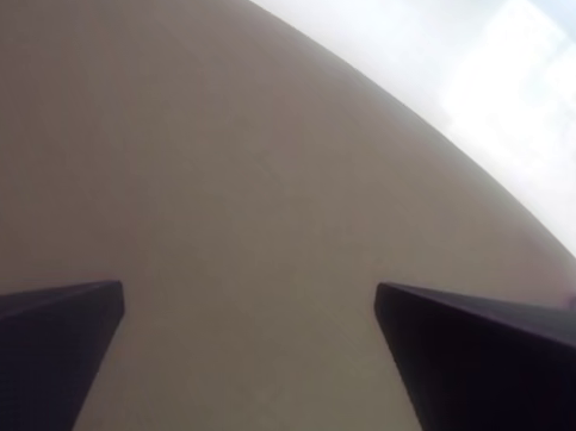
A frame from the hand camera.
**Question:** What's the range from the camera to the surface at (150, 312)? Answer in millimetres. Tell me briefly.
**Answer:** In camera coordinates, the surface at (150, 312) has a depth of 321 mm.

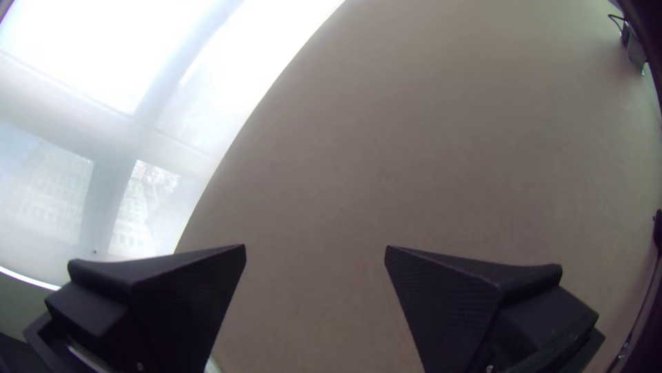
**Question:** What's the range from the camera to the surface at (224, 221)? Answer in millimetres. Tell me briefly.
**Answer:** In camera coordinates, the surface at (224, 221) has a depth of 411 mm.

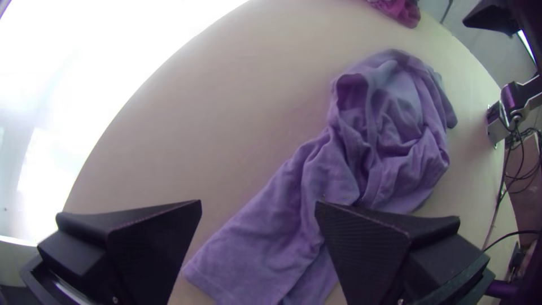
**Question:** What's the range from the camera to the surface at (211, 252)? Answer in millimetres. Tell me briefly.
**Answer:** In camera coordinates, the surface at (211, 252) has a depth of 213 mm.

